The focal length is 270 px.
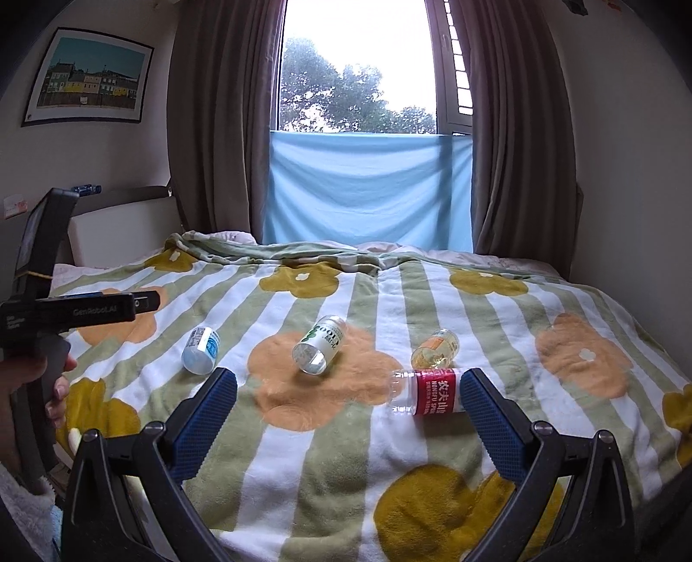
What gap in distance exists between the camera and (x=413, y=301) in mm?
635

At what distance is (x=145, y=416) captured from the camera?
10.89 inches

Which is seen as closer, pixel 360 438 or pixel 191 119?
pixel 360 438

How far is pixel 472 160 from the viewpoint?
112.3 cm

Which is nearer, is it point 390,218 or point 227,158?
point 227,158

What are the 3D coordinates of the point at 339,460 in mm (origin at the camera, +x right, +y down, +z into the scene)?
(-9, 186, 257)

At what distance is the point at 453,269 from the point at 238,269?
0.693 m

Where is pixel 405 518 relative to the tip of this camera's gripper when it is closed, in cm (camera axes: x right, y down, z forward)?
(5.7, 18.9, 6.2)

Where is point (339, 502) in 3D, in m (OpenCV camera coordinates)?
(-0.009, 0.218, 0.216)

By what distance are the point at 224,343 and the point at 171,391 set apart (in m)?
0.167

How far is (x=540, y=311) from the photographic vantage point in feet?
1.697

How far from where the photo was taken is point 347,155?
1.191 meters

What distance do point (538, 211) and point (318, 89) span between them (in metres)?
1.283

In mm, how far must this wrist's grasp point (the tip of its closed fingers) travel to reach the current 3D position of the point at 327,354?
295

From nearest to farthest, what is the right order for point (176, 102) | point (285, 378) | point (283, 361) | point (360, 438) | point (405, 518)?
point (405, 518)
point (360, 438)
point (285, 378)
point (283, 361)
point (176, 102)

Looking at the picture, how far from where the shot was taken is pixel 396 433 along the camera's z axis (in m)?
0.292

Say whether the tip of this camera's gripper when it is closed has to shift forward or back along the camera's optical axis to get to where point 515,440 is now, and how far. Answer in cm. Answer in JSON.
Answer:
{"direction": "back", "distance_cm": 6.7}

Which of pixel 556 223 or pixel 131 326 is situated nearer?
pixel 131 326

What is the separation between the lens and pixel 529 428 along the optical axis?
0.210 ft

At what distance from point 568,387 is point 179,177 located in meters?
1.656

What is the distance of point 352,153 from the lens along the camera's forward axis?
118.6cm

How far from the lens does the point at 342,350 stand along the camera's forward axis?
0.482 metres

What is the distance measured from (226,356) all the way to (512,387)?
0.503 metres

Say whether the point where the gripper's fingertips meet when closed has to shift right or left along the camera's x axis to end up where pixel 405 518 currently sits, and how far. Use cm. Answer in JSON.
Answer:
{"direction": "right", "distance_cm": 5.7}

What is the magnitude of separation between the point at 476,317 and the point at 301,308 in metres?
0.414

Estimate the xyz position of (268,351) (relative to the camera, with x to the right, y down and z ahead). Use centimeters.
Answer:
(-14.8, 10.8, 47.8)

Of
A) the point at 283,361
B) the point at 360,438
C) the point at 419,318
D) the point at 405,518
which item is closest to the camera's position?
the point at 405,518
